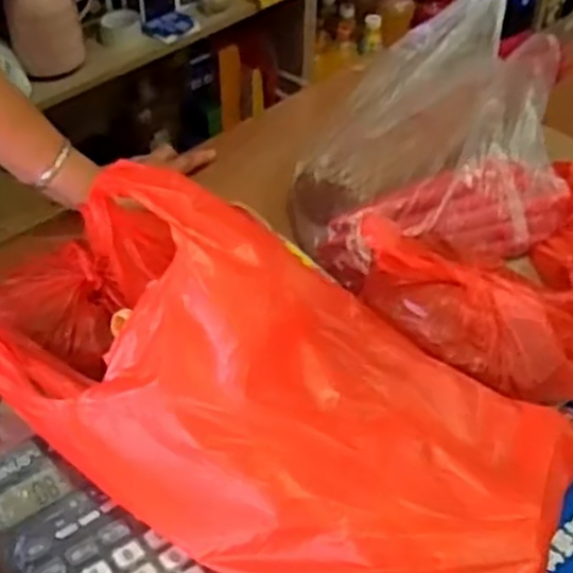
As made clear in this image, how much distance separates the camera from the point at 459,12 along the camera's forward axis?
894 millimetres

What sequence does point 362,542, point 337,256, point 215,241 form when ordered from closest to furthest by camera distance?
point 362,542 < point 215,241 < point 337,256

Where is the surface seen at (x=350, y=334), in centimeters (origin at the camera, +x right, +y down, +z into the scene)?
(4.8, 3.9, 64.1)

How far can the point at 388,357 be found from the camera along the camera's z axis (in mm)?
642

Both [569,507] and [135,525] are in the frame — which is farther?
[569,507]

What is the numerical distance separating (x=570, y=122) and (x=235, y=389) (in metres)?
2.383

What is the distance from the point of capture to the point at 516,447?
0.607 meters

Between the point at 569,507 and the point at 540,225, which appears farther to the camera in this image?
the point at 540,225

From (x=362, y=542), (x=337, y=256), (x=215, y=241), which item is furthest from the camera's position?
(x=337, y=256)

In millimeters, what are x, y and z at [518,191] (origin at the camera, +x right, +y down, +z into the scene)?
(215, -86, 823)

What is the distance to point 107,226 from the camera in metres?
0.659

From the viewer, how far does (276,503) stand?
1.794 feet

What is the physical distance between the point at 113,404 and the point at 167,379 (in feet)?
0.148

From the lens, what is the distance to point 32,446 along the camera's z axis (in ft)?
1.963

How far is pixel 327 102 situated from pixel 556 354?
0.430 m

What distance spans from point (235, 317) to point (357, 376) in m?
0.103

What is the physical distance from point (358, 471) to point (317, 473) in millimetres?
29

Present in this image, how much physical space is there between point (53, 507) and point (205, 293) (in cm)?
19.9

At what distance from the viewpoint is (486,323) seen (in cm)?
66.1

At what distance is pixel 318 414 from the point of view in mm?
573

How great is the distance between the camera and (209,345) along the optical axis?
0.564 metres

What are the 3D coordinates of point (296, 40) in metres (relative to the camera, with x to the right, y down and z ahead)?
(0.014, -0.551, 1.934)

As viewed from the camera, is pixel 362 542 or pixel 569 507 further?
pixel 569 507
